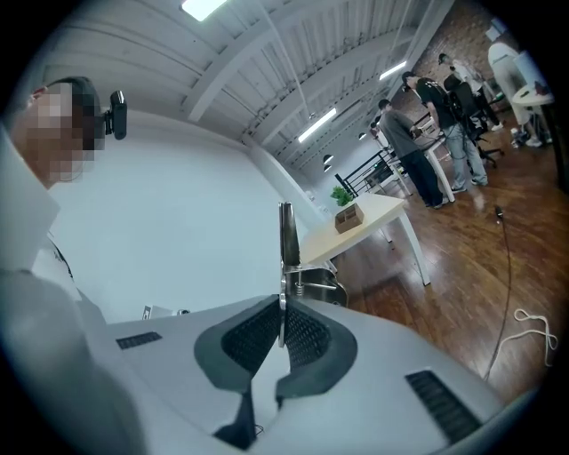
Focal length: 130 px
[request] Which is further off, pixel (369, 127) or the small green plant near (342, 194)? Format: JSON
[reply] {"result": "pixel (369, 127)"}
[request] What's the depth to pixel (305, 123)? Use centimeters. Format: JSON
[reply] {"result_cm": 313.5}
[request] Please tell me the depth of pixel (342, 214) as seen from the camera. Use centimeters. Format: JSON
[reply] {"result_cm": 96.8}
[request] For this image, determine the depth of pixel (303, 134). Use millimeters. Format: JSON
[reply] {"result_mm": 2633}
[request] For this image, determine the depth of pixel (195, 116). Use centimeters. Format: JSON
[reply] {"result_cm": 106.1}
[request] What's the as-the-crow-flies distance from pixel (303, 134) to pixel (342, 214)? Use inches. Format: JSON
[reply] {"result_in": 102.6}
